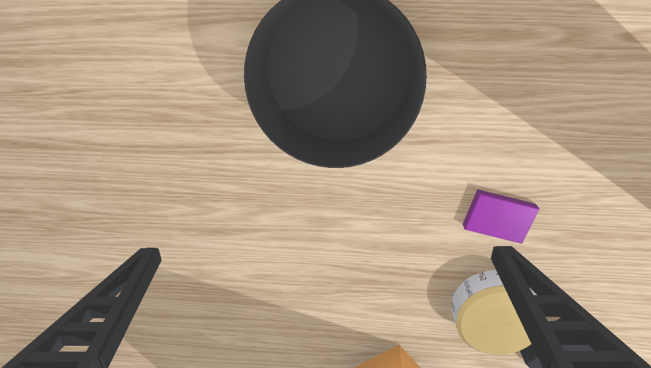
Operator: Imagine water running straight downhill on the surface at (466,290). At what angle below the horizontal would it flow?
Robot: 90°
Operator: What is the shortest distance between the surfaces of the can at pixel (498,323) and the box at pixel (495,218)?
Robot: 36 mm
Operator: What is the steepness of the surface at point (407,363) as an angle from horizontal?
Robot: 90°
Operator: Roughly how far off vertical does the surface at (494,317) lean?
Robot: 90°
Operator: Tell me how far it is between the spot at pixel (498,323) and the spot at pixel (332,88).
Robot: 276 mm
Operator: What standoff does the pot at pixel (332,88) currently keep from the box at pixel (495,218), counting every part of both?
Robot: 103 mm
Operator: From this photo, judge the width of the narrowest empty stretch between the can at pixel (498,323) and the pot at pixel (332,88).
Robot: 175 mm
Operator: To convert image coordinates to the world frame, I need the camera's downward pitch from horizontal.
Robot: 66°
